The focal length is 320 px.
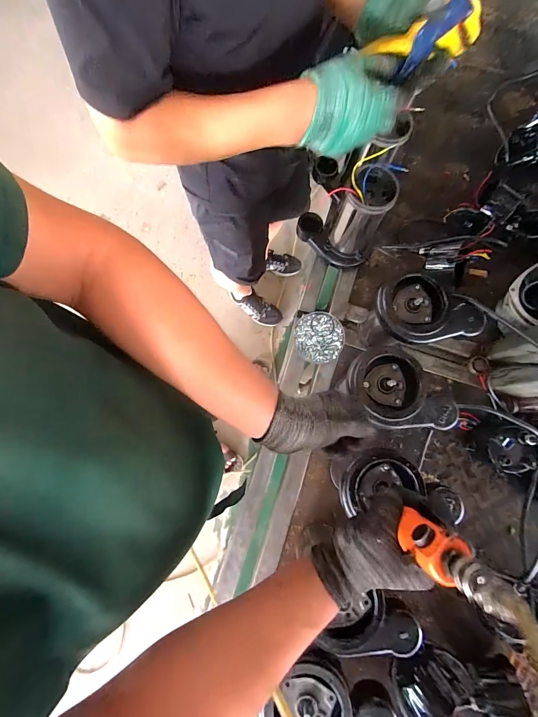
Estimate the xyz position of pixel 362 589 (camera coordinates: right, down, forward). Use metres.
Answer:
(0.095, 0.235, 0.326)

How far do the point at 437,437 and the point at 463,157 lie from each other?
79.5cm

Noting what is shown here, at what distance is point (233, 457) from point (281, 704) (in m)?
1.039

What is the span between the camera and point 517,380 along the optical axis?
594 mm

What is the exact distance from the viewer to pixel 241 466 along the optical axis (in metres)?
1.361

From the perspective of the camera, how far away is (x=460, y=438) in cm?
66.3

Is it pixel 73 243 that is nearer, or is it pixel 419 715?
pixel 73 243

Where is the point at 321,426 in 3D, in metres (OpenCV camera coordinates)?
(0.058, 0.075, 0.357)

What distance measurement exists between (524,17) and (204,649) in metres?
1.603

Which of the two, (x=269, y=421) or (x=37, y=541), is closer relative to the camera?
(x=37, y=541)

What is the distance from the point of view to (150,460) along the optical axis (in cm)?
29.0

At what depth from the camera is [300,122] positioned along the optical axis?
0.409 metres

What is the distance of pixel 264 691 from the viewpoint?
283 mm

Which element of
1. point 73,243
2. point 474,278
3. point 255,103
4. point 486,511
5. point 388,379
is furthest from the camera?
point 474,278

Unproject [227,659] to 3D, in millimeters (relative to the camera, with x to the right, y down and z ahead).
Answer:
(-37, 270, 288)

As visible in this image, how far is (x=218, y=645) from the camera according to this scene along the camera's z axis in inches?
11.73

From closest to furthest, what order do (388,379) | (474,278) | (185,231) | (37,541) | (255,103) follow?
(37,541) < (255,103) < (388,379) < (474,278) < (185,231)

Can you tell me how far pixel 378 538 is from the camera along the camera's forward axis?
1.002ft

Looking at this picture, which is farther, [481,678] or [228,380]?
[481,678]

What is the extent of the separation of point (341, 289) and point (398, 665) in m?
0.677

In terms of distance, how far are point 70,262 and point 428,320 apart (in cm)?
49.9

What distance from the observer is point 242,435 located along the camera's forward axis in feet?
4.680

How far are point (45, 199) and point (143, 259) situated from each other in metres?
0.085
